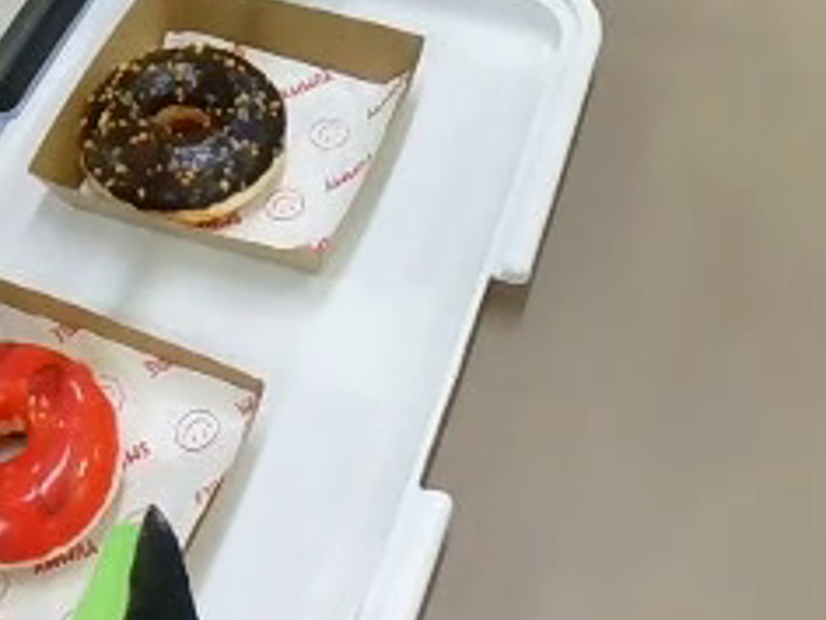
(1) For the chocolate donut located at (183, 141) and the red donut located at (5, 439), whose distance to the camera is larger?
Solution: the chocolate donut
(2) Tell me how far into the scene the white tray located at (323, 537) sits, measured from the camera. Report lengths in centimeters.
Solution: 45.4cm
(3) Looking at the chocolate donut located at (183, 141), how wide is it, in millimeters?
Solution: 90mm
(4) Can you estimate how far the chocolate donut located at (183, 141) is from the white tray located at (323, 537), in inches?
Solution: 7.2in
